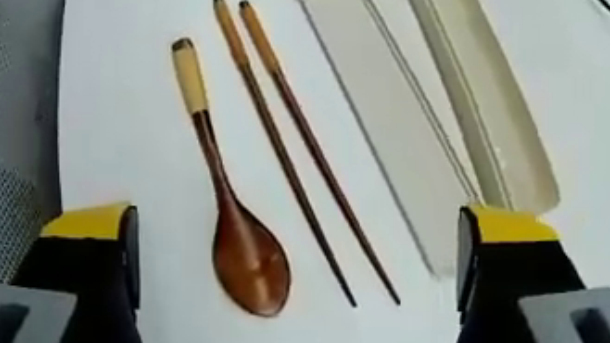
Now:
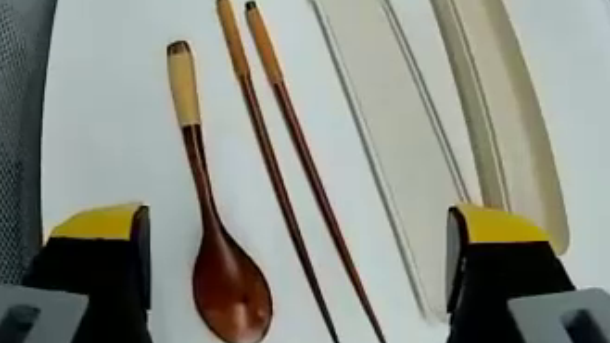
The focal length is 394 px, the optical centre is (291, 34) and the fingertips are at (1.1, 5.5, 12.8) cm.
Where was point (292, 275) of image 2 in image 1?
[306, 244]
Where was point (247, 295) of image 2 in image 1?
[266, 267]
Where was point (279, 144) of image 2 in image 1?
[282, 125]
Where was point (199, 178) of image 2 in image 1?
[211, 158]
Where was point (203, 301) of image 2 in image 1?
[224, 274]
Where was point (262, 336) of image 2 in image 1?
[282, 304]
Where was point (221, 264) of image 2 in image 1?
[239, 238]
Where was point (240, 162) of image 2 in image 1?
[247, 142]
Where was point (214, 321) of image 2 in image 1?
[236, 292]
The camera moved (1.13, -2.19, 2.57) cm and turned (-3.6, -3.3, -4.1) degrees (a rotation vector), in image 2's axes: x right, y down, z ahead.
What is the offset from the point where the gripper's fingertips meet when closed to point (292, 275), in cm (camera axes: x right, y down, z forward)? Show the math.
Match in image 1: (306, 244)
Lens distortion: too large to triangulate
Estimated depth ≈ 18.2 cm
Right of the camera ≈ 0.0 cm
Down from the camera ≈ 12.9 cm
Offset = (right, down, depth) − fingertips = (0.0, 12.9, 18.2) − (1.1, 5.5, 12.8) = (-1.1, 7.4, 5.4) cm
Would closing now pinch that exact spot? no
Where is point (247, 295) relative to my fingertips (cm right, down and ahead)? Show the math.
Match in image 1: (266, 267)
Lens distortion: too large to triangulate
Estimated depth ≈ 16.7 cm
Right of the camera ≈ -2.3 cm
Down from the camera ≈ 13.3 cm
Offset = (right, down, depth) − fingertips = (-2.3, 13.3, 16.7) − (1.1, 5.5, 12.8) = (-3.4, 7.8, 3.9) cm
Would closing now pinch that exact spot? no
